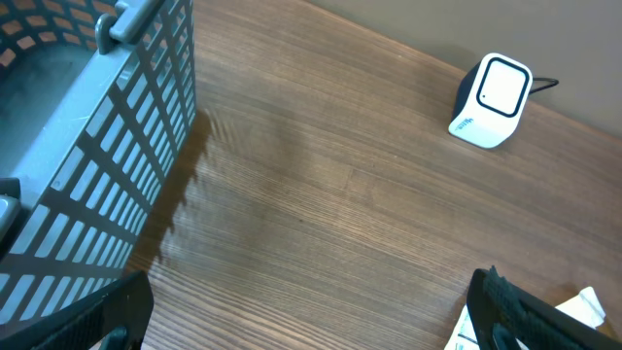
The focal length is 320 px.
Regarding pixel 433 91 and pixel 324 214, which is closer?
pixel 324 214

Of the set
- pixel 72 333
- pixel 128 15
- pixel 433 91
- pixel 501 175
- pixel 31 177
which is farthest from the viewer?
pixel 433 91

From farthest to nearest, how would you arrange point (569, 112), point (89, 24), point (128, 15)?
point (569, 112) → point (89, 24) → point (128, 15)

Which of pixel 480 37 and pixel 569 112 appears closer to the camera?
pixel 480 37

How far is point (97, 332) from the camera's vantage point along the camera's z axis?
0.072m

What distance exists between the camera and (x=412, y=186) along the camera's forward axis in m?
0.485

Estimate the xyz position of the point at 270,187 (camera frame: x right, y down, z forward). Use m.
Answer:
(-0.057, 0.016, 0.442)

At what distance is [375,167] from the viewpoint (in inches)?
19.05

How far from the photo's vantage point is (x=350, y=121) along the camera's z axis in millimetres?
504

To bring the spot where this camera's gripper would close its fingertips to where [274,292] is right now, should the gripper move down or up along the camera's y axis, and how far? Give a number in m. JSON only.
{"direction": "down", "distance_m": 0.113}

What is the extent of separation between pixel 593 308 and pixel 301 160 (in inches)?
18.49

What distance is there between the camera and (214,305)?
37.8cm

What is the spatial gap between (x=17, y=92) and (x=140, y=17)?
1.176 feet

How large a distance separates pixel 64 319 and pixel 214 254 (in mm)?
348

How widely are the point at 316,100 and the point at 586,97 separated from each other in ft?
1.626

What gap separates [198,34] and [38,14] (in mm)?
198

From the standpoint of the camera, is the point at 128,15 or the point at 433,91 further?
the point at 433,91

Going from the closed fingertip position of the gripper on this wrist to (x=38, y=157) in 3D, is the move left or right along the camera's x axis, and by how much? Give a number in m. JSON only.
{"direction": "left", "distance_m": 0.122}

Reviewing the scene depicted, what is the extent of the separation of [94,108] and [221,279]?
0.285m

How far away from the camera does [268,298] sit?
39.2 cm

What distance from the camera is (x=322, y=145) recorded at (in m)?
0.479

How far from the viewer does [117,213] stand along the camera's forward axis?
0.265m

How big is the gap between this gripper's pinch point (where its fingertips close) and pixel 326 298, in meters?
0.334

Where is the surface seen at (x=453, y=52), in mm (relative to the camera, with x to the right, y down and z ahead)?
(262, -227, 579)

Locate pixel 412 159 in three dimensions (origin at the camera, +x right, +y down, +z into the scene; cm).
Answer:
(16.1, -2.5, 50.2)

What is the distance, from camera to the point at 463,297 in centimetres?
43.9

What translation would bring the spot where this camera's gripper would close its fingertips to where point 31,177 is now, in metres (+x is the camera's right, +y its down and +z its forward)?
(-0.122, -0.033, 0.042)
